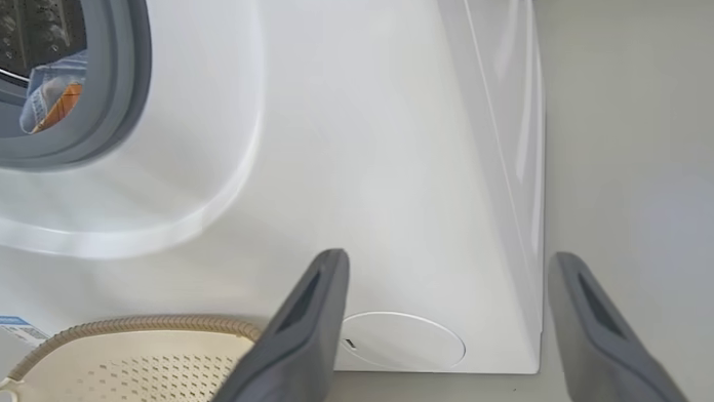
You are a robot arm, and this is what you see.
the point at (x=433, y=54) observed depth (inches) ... 8
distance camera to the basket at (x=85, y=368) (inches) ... 21
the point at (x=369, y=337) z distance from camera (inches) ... 16
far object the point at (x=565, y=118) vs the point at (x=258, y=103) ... point at (x=565, y=118)
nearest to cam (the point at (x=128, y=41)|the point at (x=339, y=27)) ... point at (x=339, y=27)
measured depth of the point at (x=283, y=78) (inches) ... 9
